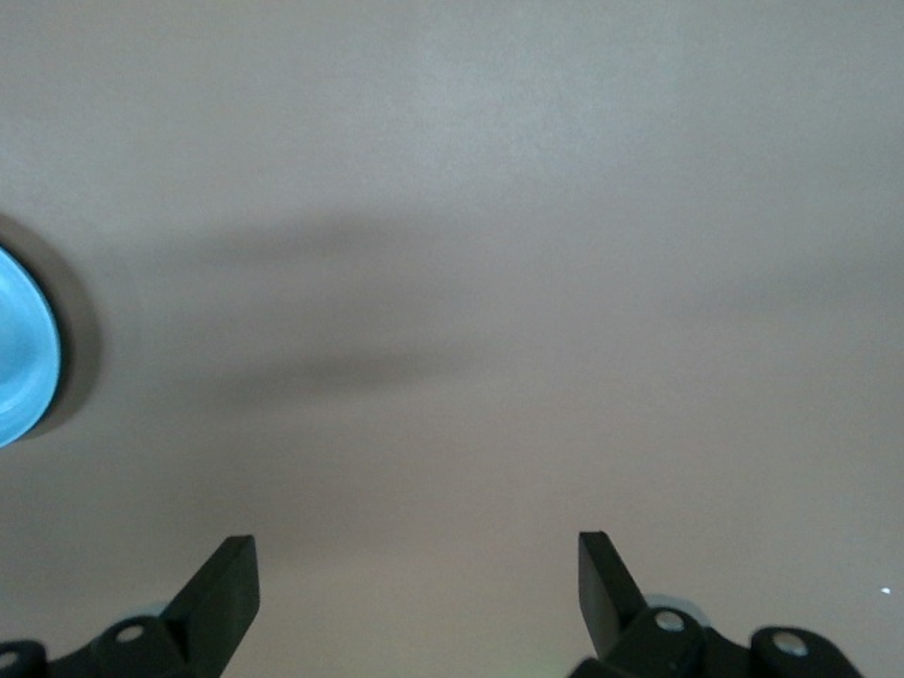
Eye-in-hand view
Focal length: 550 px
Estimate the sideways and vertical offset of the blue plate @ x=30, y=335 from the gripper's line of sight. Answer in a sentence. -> Shift it 32 cm left and 3 cm up.
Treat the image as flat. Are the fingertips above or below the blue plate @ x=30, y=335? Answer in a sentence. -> In the image, the fingertips are below the blue plate @ x=30, y=335.
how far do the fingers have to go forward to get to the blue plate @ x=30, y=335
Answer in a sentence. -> I'd say 26 cm.
